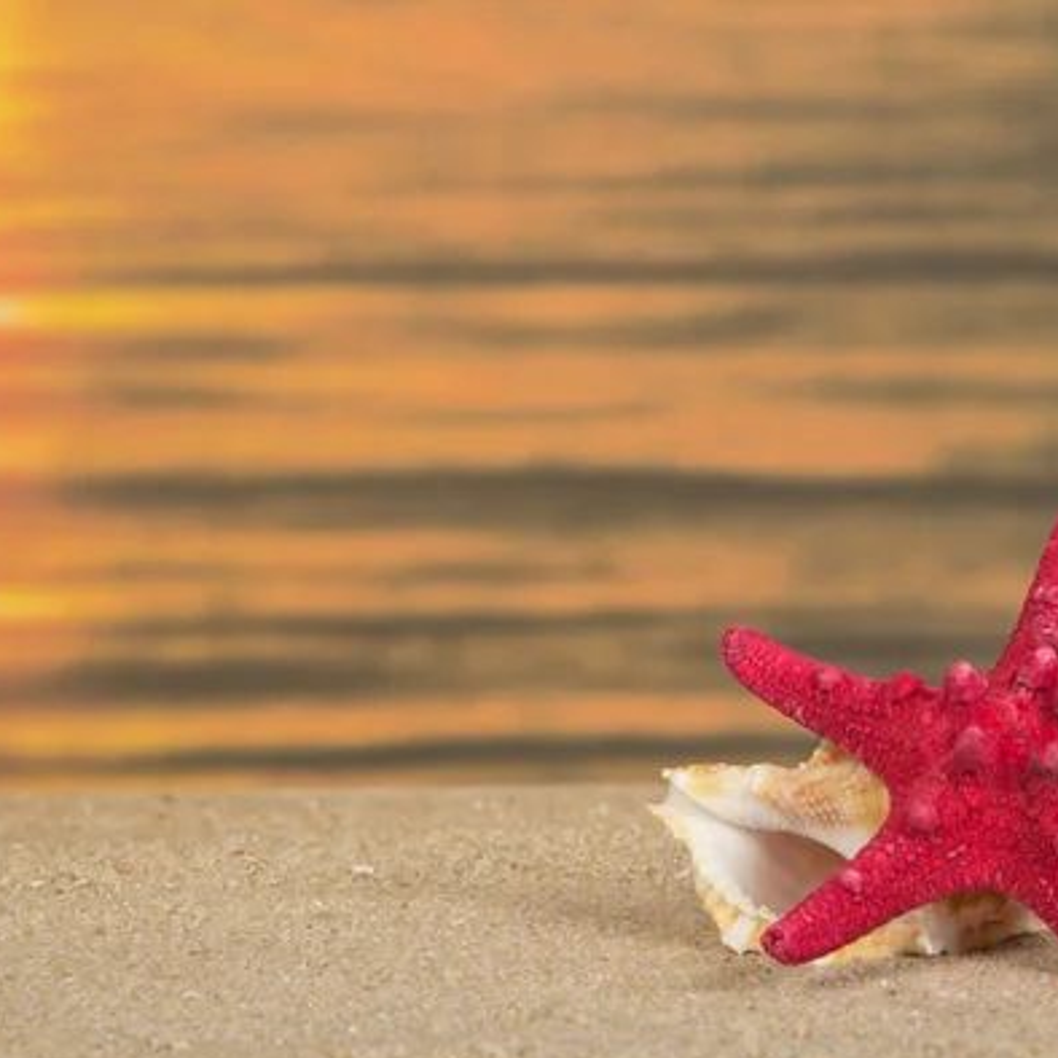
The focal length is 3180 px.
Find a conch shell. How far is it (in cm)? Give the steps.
Location: (801, 849)
Edges: (667, 798), (1029, 930)
Size in pixels = sqrt((1029 - 667)^2 + (930 - 798)^2) = 385 px
Actual size ≈ 6.3 cm
Distance = focal length * actual size / size in pixels = 3180 * 6.3 / 385 = 52.0 cm
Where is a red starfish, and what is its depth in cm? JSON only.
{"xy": [1016, 774], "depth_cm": 49.5}
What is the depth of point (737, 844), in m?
0.523
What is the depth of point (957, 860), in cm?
49.2
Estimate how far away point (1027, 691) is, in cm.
50.0
